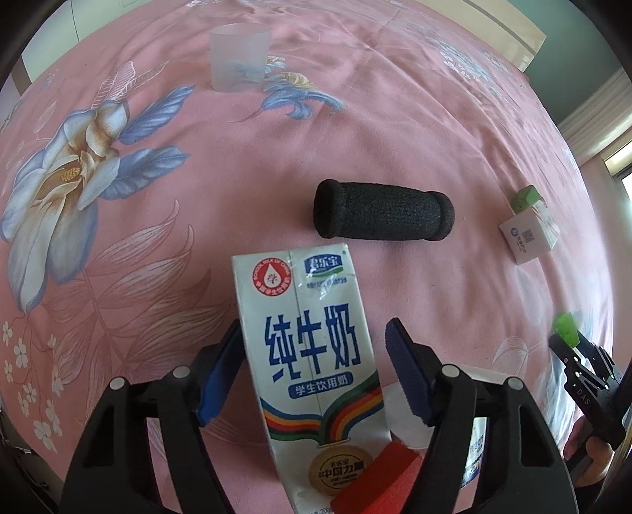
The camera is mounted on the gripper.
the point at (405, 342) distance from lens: 9 cm
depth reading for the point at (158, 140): 13 cm
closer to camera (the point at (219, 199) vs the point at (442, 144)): the point at (219, 199)
